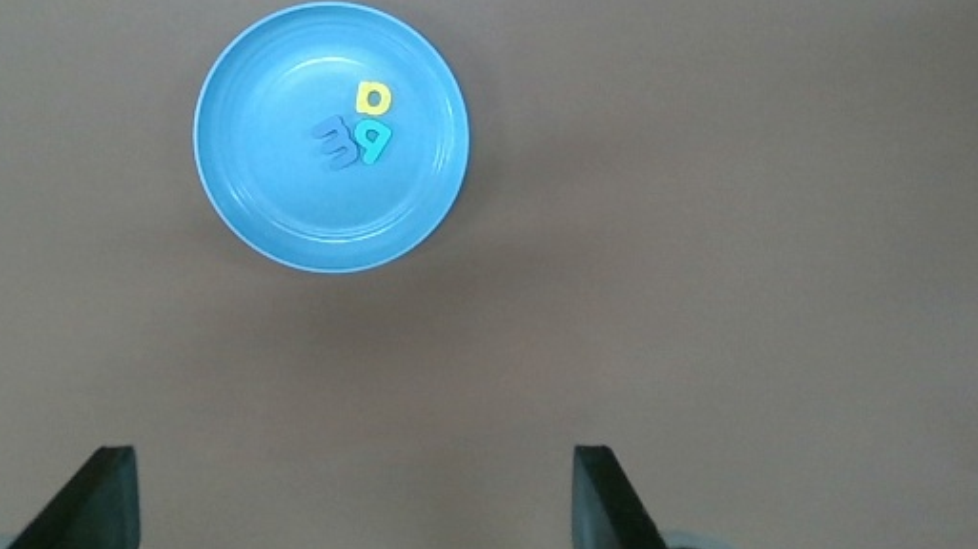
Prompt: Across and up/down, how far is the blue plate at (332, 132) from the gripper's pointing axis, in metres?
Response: left by 0.043 m; up by 0.066 m

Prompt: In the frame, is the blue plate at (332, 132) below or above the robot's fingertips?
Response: above

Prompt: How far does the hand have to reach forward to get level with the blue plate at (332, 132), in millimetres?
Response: 389 mm

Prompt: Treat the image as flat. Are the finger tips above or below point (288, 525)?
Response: above

